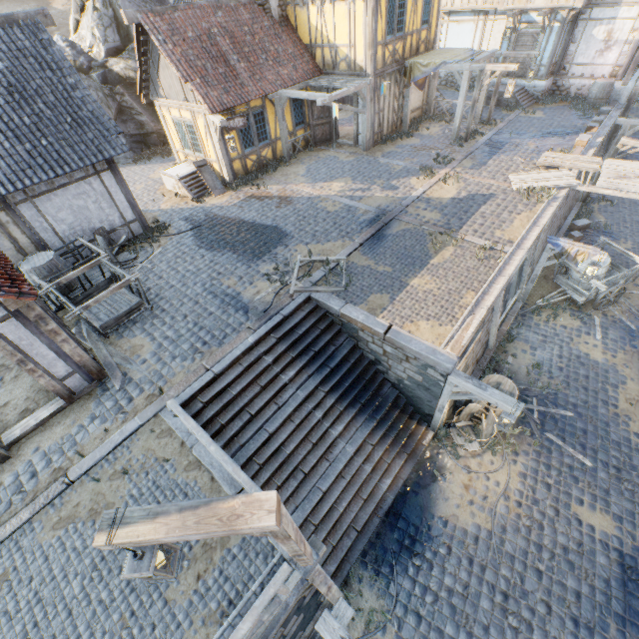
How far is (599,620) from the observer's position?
21.0 ft

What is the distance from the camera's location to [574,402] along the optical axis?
951 centimetres

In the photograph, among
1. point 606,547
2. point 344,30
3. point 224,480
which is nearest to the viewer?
point 224,480

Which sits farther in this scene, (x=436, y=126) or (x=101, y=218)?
(x=436, y=126)

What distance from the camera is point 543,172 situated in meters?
12.3

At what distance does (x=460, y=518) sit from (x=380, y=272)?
21.8ft

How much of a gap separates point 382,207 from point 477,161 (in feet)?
18.5

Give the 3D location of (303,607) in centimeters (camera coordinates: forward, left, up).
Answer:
(557, 29, -502)

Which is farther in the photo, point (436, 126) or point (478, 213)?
point (436, 126)

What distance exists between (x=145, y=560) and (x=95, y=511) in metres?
3.70

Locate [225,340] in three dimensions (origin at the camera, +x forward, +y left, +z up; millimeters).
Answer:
(8023, 2369, -539)

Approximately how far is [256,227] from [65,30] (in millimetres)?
58990

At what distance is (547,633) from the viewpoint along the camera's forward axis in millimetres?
6340

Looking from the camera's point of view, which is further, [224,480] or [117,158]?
[117,158]

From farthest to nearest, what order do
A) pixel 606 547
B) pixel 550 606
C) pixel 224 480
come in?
1. pixel 606 547
2. pixel 550 606
3. pixel 224 480

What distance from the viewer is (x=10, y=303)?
15.9ft

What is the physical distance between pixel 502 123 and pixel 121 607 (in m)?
22.5

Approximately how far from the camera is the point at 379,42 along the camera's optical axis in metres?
13.3

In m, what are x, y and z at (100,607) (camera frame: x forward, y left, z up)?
(4.66, 3.20, -4.20)

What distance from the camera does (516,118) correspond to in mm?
17125

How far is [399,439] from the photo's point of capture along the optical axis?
28.5ft

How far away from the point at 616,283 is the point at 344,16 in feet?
47.8

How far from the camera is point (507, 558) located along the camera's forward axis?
7188 millimetres
